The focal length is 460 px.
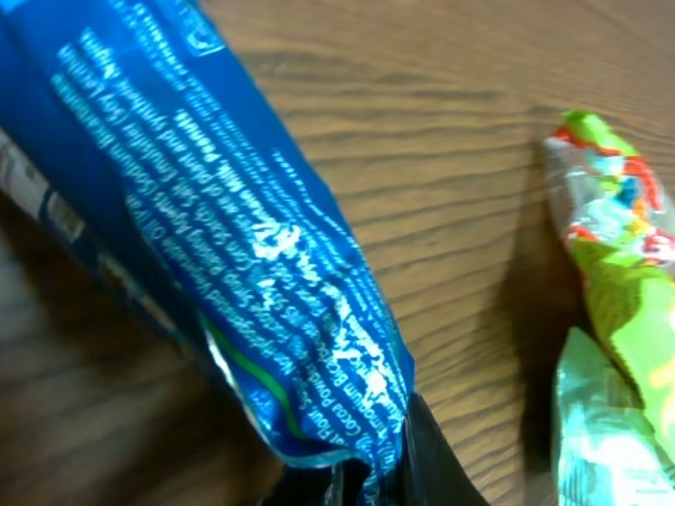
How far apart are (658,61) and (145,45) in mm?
485

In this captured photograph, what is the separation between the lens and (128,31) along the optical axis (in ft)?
0.250

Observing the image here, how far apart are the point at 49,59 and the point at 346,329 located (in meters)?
0.064

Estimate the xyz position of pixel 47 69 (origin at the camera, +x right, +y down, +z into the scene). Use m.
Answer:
(-0.046, -0.029, 0.076)

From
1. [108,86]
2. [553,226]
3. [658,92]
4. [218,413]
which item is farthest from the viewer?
[658,92]

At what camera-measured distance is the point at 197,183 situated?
0.076 metres

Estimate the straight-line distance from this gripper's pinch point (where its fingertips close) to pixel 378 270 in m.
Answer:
0.069

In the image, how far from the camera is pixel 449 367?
0.563ft

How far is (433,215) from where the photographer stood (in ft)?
0.589

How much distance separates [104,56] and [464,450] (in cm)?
16.7

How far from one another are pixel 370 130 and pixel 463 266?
0.221ft

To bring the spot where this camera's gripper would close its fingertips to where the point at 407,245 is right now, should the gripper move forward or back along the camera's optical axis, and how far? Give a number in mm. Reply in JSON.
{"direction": "forward", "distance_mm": 74}

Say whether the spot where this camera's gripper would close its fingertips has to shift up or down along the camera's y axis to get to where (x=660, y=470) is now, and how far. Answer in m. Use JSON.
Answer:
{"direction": "down", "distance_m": 0.051}

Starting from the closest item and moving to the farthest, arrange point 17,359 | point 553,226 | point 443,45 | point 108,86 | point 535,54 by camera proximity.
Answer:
point 108,86 < point 17,359 < point 443,45 < point 553,226 < point 535,54

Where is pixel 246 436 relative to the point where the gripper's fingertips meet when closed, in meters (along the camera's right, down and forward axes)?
(-0.031, 0.013, 0.026)

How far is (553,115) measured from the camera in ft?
0.838

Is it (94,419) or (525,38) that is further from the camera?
(525,38)

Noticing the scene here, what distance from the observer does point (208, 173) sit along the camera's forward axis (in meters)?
0.077

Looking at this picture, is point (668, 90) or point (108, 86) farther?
point (668, 90)

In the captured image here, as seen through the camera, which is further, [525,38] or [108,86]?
[525,38]

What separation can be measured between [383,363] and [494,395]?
0.130 metres

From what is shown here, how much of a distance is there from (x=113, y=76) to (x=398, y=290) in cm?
11.2

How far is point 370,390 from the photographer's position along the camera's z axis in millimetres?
73

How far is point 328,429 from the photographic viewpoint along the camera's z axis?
7.0 centimetres

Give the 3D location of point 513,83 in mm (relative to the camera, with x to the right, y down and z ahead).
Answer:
(93, -89, 232)

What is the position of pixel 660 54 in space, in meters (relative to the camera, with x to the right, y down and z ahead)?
(0.306, -0.189, 0.405)

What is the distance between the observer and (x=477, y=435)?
176mm
